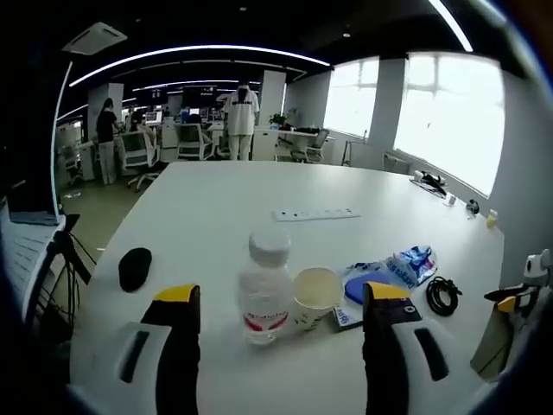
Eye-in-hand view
How far is the paper cup located at (318, 296) away from the white power strip located at (312, 214)?
a. 32 cm
b. 77 cm
c. 121 cm
d. 49 cm
a.
please estimate depth for the point at (281, 67)
a. 434 cm
b. 116 cm
c. 224 cm
a.
What is the depth value of the blue-and-white pack located at (413, 259)?
a. 18 cm
b. 10 cm
c. 6 cm
d. 34 cm
d.
Which of the two, the black mouse located at (134, 266) or the point at (342, 68), is further from the camera?
a. the black mouse located at (134, 266)
b. the point at (342, 68)
b.
the white power strip located at (312, 214) or the paper cup located at (318, 296) nearer to camera
a. the paper cup
b. the white power strip
a.
